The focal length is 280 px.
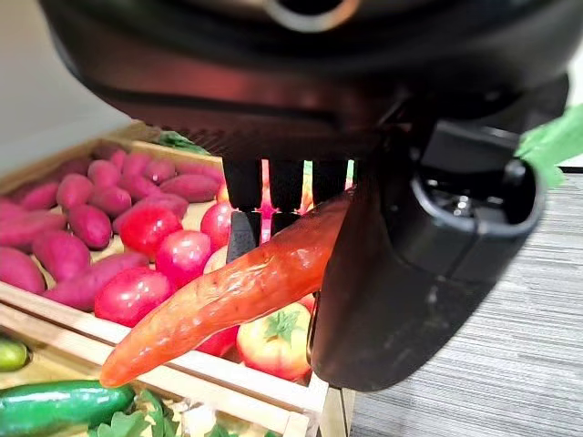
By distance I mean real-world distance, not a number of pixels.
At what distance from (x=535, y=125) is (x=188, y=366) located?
0.856 ft

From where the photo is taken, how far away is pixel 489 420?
2.334 feet

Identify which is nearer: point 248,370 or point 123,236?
point 248,370

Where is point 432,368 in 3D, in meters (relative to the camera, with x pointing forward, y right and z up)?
(0.825, 0.376, -0.406)

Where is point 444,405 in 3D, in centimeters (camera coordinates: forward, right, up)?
(74.6, 37.4, -46.7)

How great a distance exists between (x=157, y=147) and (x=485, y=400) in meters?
1.048

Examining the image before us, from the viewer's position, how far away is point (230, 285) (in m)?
0.102

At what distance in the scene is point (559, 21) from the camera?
4.0 cm

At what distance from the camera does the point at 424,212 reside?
52 mm

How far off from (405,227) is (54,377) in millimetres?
404

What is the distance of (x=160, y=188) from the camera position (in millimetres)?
525

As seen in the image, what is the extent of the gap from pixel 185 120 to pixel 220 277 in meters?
0.061

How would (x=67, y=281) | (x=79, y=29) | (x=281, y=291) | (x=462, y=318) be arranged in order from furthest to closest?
(x=67, y=281) → (x=281, y=291) → (x=462, y=318) → (x=79, y=29)

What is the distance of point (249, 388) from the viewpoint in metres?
0.214

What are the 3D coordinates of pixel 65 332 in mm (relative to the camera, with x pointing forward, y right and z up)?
(288, -249, -105)

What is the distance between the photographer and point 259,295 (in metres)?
0.097

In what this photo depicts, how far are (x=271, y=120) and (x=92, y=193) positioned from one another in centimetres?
56.8

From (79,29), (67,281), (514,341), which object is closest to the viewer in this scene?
(79,29)

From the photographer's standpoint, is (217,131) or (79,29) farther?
(217,131)

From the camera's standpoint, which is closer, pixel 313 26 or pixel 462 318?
pixel 313 26

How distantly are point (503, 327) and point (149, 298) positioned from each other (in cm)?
104.0

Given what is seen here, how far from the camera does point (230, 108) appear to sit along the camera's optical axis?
0.186ft

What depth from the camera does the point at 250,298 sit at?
0.097 meters
